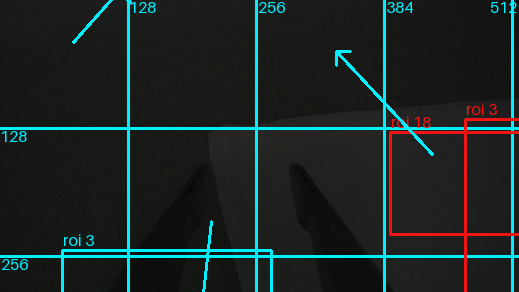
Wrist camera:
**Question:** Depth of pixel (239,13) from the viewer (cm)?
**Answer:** 27.3

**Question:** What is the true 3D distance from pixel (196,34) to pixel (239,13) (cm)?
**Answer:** 13.0

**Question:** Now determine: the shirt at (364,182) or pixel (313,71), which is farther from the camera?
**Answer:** pixel (313,71)

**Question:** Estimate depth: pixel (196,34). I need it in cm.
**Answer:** 17.6

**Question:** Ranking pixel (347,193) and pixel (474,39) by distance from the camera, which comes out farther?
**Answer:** pixel (474,39)

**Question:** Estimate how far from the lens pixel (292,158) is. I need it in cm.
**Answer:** 14.2

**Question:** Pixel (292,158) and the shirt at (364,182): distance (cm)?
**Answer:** 5.4

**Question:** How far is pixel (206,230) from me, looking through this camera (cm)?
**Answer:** 12.7

